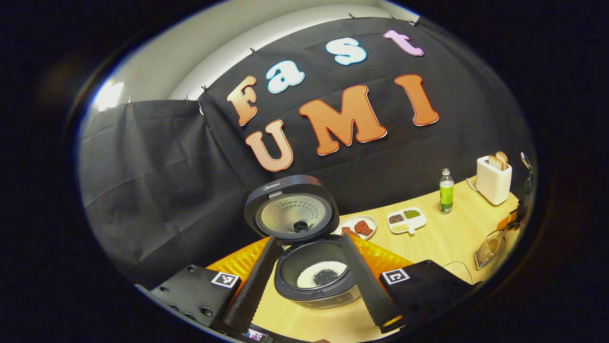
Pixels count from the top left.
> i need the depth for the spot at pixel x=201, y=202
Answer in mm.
about 726mm
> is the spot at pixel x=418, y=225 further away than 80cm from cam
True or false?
false
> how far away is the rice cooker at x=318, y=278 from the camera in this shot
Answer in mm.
about 352mm
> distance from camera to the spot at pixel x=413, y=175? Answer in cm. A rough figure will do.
about 58cm
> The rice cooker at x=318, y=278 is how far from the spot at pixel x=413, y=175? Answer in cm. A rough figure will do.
about 63cm
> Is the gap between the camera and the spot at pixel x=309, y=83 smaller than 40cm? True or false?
false
